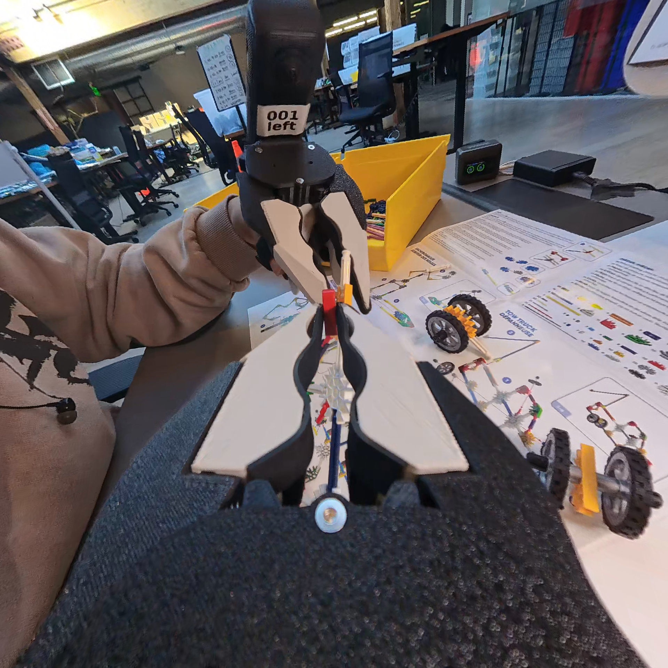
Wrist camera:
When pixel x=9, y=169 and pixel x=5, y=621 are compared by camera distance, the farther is pixel x=9, y=169.
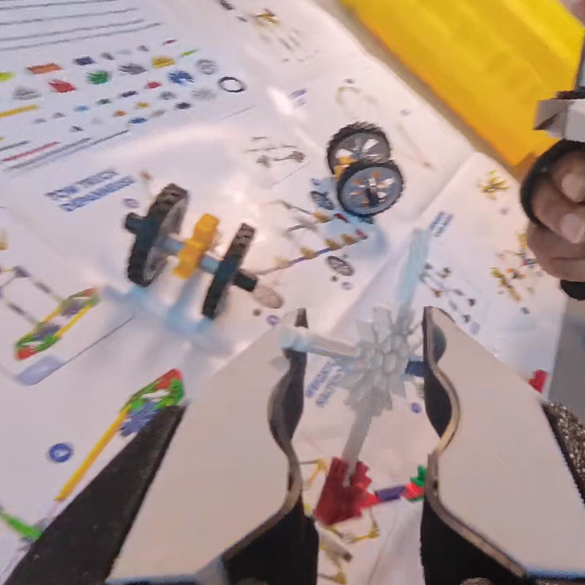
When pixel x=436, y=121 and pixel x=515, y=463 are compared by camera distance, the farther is pixel x=436, y=121.
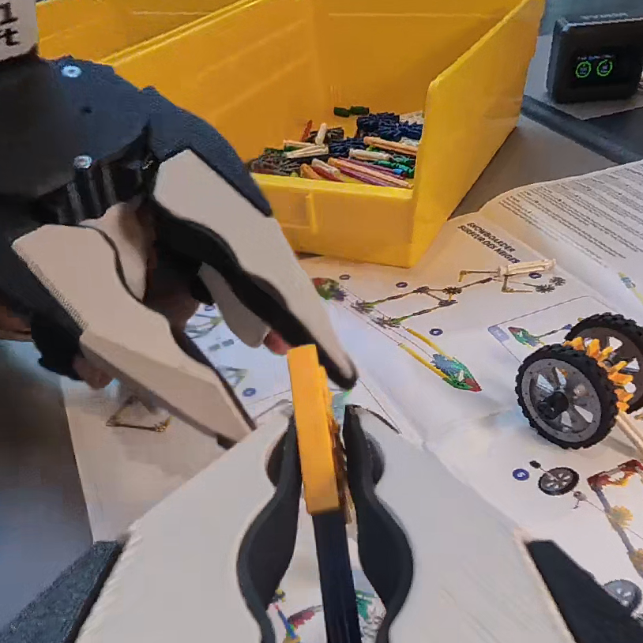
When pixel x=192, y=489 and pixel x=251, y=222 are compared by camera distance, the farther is pixel x=251, y=222.
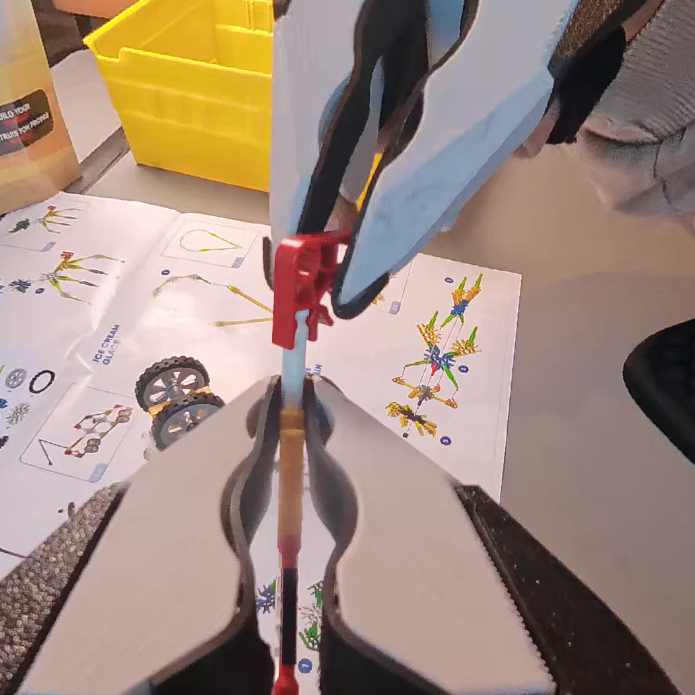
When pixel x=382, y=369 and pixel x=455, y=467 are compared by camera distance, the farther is pixel x=382, y=369.
